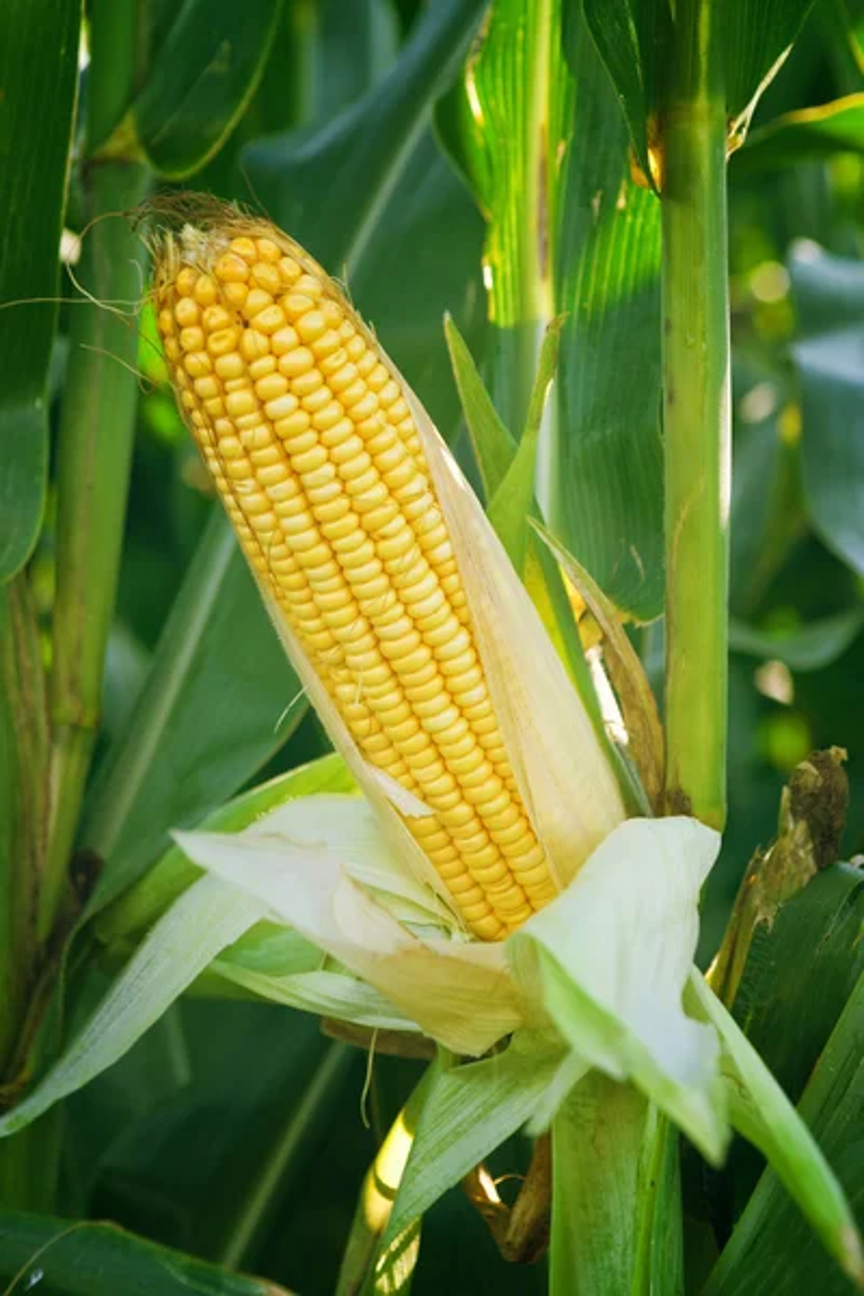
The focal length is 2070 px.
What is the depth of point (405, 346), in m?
0.704
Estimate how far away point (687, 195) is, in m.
0.504
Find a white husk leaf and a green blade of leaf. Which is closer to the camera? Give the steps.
White husk leaf: at (528, 683), depth ≈ 50.5 cm
Green blade of leaf: at (193, 718), depth ≈ 65.0 cm
Depths: 50.5 < 65.0
Answer: white husk leaf
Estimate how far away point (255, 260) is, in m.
0.481
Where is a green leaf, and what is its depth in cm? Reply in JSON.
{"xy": [610, 355], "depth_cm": 62.0}
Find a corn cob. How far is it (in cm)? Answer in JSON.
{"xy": [351, 536], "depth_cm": 49.1}
